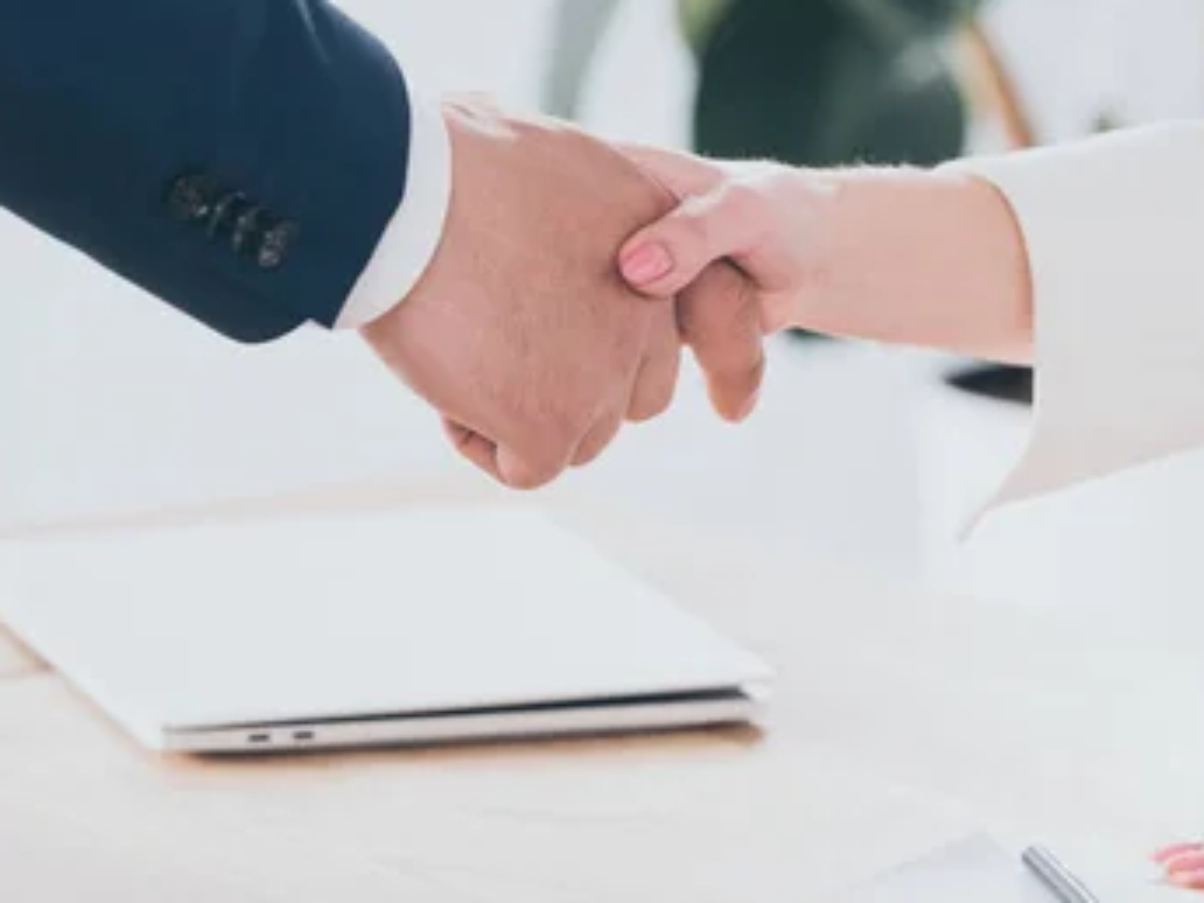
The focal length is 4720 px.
[request] Depth reading at the white dress shirt cuff located at column 407, row 222? I need it in m.
[reply] 1.84 m
